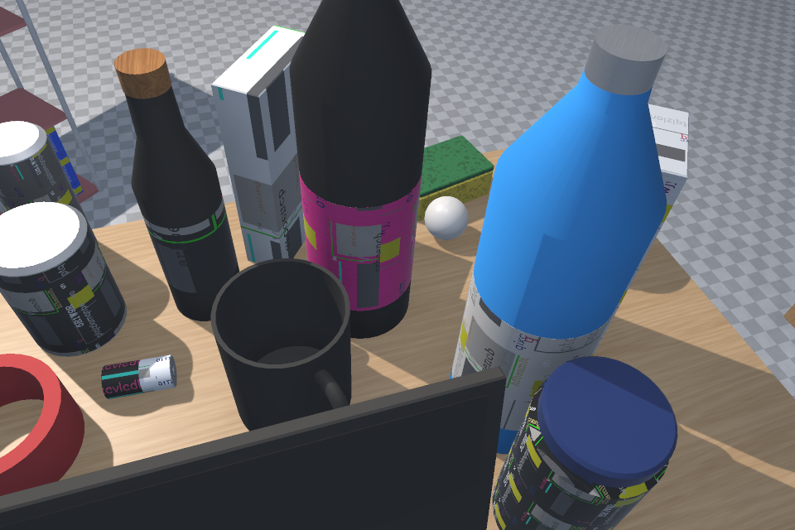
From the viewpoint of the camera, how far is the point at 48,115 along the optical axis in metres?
1.501

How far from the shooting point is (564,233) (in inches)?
11.23

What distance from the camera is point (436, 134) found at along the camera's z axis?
1.937 metres

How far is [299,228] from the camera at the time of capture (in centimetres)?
57.1

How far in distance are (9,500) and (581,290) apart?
0.268m

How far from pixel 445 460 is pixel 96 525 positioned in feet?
0.523

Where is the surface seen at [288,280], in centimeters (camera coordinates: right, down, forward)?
(-8.0, 1.1, 44.5)

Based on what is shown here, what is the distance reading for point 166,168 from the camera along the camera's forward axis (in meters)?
0.410

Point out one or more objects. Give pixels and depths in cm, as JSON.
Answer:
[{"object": "mug", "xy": [281, 332], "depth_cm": 49.2}, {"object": "bottle", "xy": [175, 188], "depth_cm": 41.9}]

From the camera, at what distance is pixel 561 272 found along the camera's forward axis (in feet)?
0.992

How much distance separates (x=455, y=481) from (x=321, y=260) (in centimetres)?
20.4

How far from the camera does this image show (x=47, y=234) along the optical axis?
0.437 metres

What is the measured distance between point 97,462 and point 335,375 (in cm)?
19.1

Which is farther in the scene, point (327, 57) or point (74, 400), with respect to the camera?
point (74, 400)

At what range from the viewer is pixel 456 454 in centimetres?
30.6

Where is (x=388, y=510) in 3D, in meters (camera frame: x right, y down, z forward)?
(-0.005, 0.128, 0.317)

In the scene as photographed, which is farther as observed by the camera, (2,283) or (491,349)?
(2,283)

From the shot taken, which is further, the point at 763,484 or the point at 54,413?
the point at 763,484
